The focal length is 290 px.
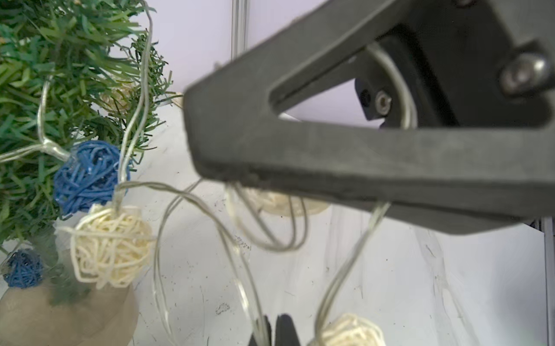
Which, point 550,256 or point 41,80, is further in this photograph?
point 550,256

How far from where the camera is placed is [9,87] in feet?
0.35

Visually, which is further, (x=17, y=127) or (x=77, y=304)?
(x=77, y=304)

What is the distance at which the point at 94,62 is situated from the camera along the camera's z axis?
122mm

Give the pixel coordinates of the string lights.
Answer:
[112, 249]

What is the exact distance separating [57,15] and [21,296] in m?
0.22

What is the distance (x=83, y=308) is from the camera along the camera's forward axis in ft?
0.77

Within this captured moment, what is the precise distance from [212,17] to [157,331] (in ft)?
2.07

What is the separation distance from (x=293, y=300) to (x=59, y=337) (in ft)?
0.68

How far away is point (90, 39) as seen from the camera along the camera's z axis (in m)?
0.12

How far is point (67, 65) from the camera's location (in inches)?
4.66

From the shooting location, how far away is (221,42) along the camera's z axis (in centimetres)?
73.1

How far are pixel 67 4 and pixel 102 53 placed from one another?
0.02 m

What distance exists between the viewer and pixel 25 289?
23.8 cm

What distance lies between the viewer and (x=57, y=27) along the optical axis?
11.3cm

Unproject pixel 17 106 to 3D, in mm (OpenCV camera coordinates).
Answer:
(-98, -24, 110)

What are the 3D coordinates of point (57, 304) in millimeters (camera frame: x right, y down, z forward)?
(-175, 98, 235)

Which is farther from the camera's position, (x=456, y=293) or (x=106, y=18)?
(x=456, y=293)
